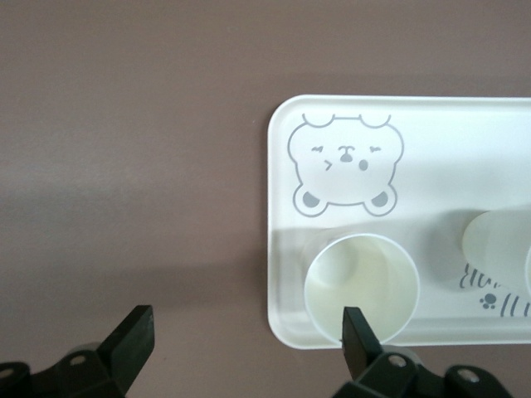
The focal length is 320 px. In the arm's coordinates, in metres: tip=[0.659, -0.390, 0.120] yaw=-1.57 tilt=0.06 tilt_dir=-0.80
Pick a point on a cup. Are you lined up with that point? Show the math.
Cup: at (363, 271)
Spot straight below the gripper: (250, 265)
Offset right in the image ≈ 0.101 m
Offset up in the image ≈ -0.008 m
Image right, in the arm's axes = (cos(yaw), sin(yaw)) = (cos(-1.57), sin(-1.57)) = (0.001, -1.000)
Image up, in the arm's axes = (-sin(yaw), cos(yaw)) = (1.000, 0.001)
Move = offset right * image right + offset up * image up = 0.101 * (0.001, -1.000) + (-0.008) * (1.000, 0.001) = (-0.008, -0.101) m
Target = tip + move = (0.659, -0.390) + (-0.008, -0.101) = (0.651, -0.491) m
Distance to move = sqrt((-0.008)^2 + (-0.101)^2) = 0.101 m
Lined up (within 0.02 m)? 0.101 >= 0.02, so no
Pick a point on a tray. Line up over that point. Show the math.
Tray: at (436, 162)
Spot straight below the gripper: (250, 265)
Offset right in the image ≈ 0.167 m
Offset up in the image ≈ 0.090 m
Image right, in the arm's axes = (cos(yaw), sin(yaw)) = (cos(-1.57), sin(-1.57)) = (0.001, -1.000)
Image up, in the arm's axes = (-sin(yaw), cos(yaw)) = (1.000, 0.001)
Move = offset right * image right + offset up * image up = 0.167 * (0.001, -1.000) + 0.090 * (1.000, 0.001) = (0.090, -0.167) m
Target = tip + move = (0.659, -0.390) + (0.090, -0.167) = (0.749, -0.557) m
Distance to move = sqrt(0.090^2 + (-0.167)^2) = 0.190 m
Lined up before moving (within 0.02 m)? 0.190 >= 0.02, so no
